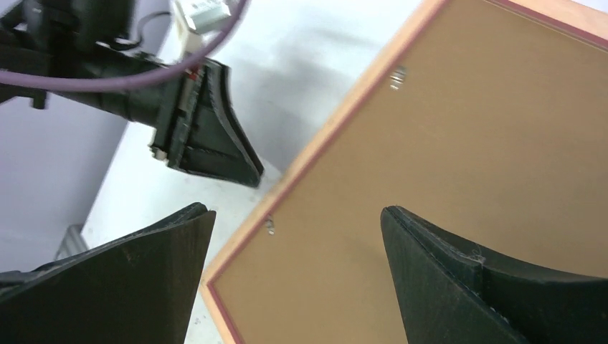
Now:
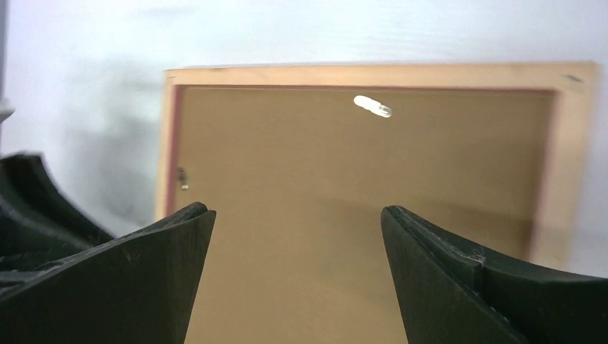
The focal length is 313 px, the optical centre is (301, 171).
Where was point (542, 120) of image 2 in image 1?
out of view
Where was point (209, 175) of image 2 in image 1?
[380, 139]
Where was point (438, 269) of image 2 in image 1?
on the gripper
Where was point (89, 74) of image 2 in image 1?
[274, 15]
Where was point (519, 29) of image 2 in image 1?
out of view
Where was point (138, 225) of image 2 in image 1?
[278, 165]
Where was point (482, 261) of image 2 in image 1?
on the gripper
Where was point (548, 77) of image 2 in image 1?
out of view
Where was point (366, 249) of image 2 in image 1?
hidden
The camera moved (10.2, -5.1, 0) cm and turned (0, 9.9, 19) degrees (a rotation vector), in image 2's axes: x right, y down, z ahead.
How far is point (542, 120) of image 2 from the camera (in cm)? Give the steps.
Match in image 1: out of view, so can't triangulate
Estimated depth ≈ 19.1 cm
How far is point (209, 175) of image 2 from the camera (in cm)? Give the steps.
Match in image 1: (380, 139)
Lens distortion: small
With the camera's turn undone = (380, 139) rotated by (0, -9.9, -19) degrees = (311, 125)
Shift in x = 311 − 209 = 102 px
Pixels from centre = 311 − 301 = 10 px
Depth = (focal length × move right − pixels from centre × move ahead) / shift = (313 × 10.2 − 10 × 0) / 102 = (3192.6 − 0) / 102 = 3192.6 / 102 = 31.3 cm
